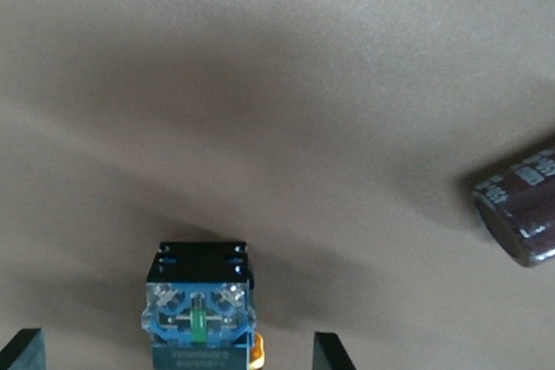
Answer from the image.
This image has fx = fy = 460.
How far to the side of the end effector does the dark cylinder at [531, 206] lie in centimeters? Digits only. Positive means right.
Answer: 10.6
